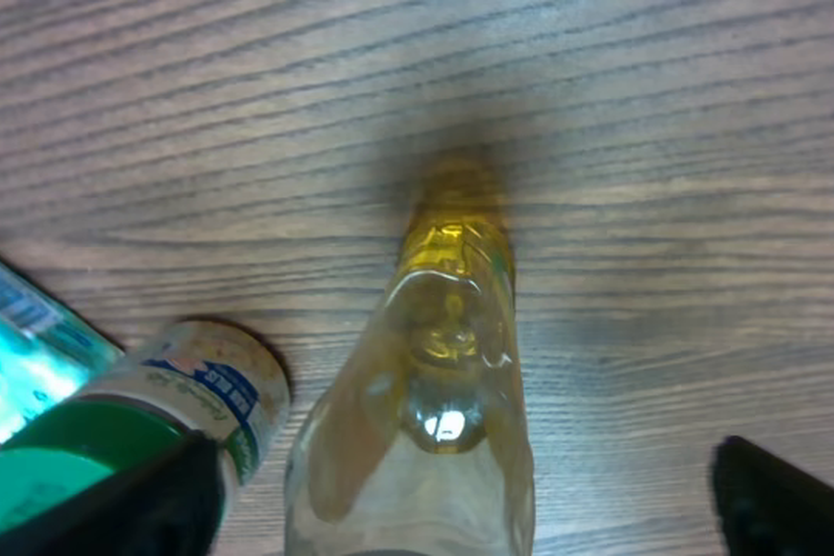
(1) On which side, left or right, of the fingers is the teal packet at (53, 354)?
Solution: left
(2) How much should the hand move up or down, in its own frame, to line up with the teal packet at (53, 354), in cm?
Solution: down 3.7
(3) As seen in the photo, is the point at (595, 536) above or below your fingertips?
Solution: below
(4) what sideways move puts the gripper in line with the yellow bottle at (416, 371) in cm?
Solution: left 1.2
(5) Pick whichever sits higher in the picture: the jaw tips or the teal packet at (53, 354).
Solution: the teal packet at (53, 354)
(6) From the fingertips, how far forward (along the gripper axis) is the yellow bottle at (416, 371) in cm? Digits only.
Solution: 0.9
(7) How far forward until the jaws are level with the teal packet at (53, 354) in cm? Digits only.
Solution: 9.0
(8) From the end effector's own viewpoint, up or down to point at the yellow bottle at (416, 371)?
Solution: up
